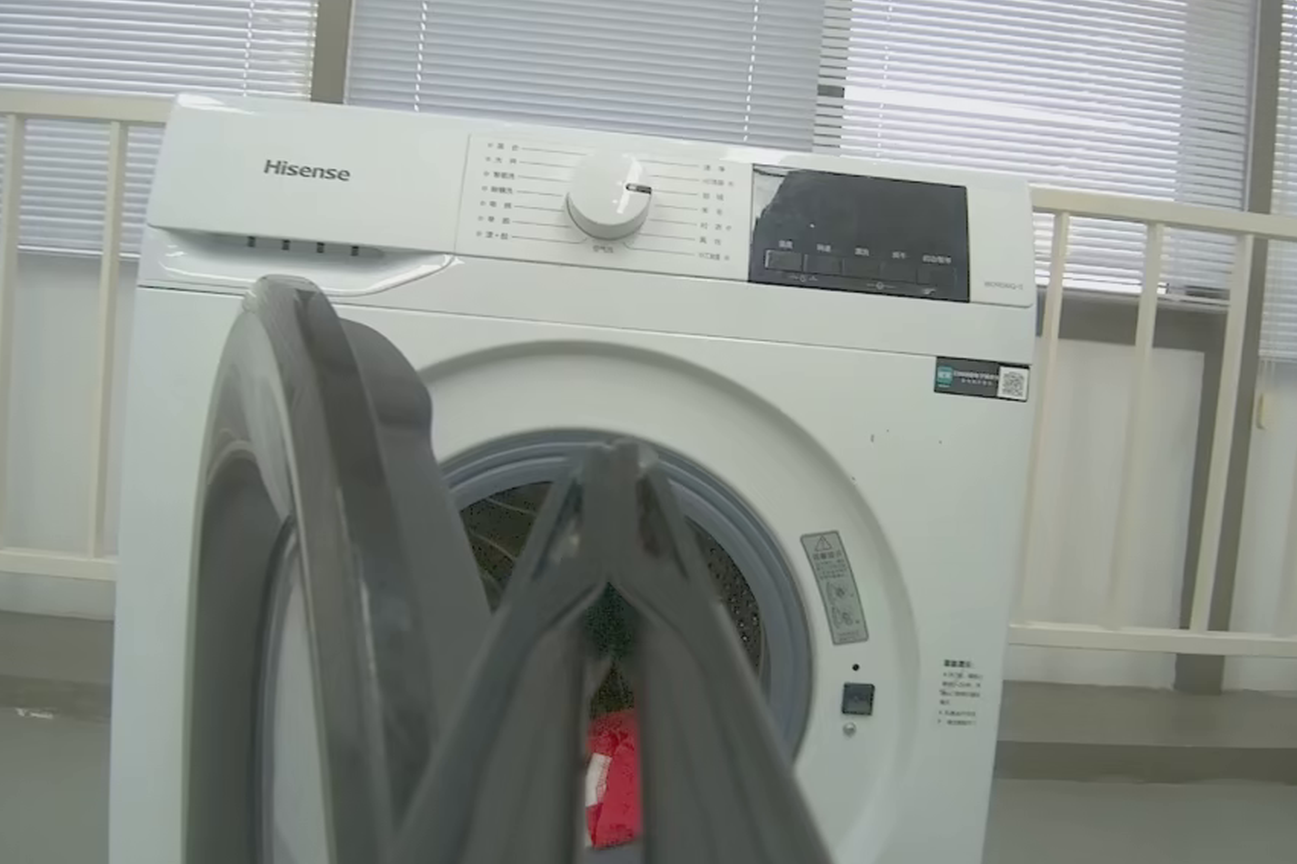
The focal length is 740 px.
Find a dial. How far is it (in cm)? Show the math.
Location: (610, 195)
Edges: (567, 195), (651, 195)
Size in the image = 651 - 567 = 84 px
Physical size: about 5.2 cm
Depth = focal length * physical size / size in the image = 740 * 5.2 / 84 = 45.8 cm
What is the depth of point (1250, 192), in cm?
141.0
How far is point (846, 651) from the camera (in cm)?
49.1
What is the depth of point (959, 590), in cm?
47.1
